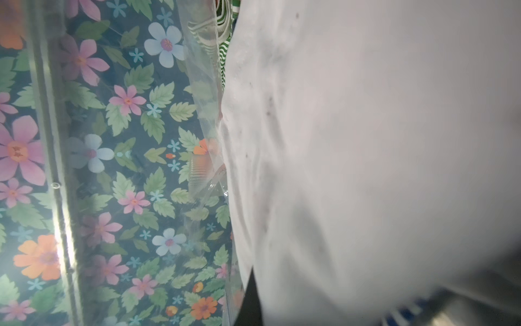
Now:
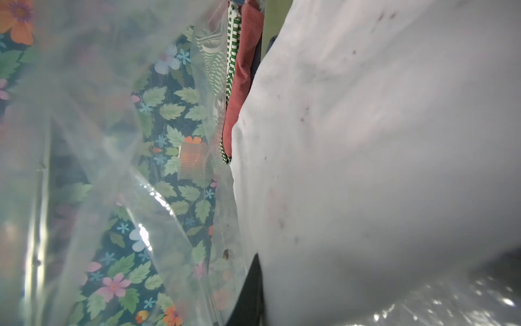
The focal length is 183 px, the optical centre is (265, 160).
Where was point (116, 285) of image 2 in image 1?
[145, 285]
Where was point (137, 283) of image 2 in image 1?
[164, 283]
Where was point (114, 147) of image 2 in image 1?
[126, 156]
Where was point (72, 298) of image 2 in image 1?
[108, 295]
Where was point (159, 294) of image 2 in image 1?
[186, 292]
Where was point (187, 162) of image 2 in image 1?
[203, 166]
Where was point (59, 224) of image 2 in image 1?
[85, 232]
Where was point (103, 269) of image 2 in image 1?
[131, 271]
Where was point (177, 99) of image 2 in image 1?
[187, 96]
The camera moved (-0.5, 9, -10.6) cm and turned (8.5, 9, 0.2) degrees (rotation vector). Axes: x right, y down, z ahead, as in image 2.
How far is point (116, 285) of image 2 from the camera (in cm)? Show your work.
Match in image 1: (145, 285)
Lens distortion: small, but non-square pixels can throw off triangulation
Estimated depth ~ 55.1 cm
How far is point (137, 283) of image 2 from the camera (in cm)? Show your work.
Match in image 1: (164, 283)
Lens distortion: small, but non-square pixels can throw off triangulation
Estimated depth ~ 57.6 cm
